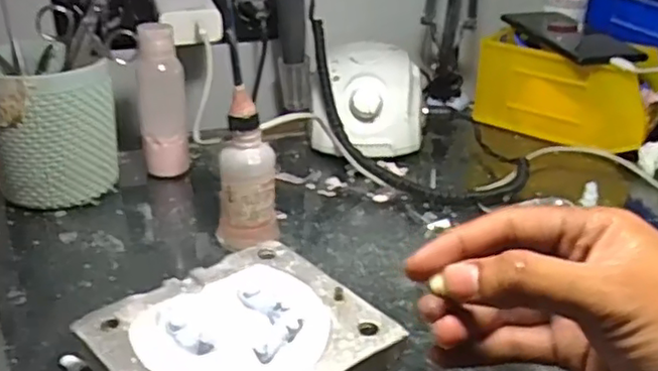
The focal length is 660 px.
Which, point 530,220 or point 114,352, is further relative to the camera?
point 114,352

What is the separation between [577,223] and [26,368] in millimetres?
293

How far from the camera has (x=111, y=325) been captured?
334 millimetres

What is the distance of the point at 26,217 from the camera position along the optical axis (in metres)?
0.502

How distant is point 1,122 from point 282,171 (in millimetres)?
219

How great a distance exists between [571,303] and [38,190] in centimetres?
39.6

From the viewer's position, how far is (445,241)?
280 millimetres

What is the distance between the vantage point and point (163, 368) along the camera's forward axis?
30.7 centimetres

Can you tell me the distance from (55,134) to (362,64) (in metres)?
0.272

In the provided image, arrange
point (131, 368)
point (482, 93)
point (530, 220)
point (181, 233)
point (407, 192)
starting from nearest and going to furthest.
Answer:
point (530, 220) < point (131, 368) < point (181, 233) < point (407, 192) < point (482, 93)

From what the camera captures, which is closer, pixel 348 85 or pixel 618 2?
pixel 348 85

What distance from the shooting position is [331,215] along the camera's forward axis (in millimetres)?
522

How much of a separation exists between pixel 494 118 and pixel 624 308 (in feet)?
1.518

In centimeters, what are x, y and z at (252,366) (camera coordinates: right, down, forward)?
(-3.6, 8.5, 31.2)

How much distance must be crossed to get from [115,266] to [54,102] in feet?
0.407

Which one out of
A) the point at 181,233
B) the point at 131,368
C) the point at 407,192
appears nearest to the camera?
the point at 131,368

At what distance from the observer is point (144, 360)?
311 millimetres

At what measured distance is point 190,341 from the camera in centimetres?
32.6

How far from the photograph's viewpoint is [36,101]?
1.497 ft

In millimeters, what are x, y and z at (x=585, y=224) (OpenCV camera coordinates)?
(107, 16, 274)

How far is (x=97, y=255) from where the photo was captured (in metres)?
0.460

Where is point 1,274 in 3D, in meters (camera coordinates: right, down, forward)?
(-0.213, 0.058, 0.435)

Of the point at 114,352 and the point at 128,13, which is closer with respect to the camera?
the point at 114,352
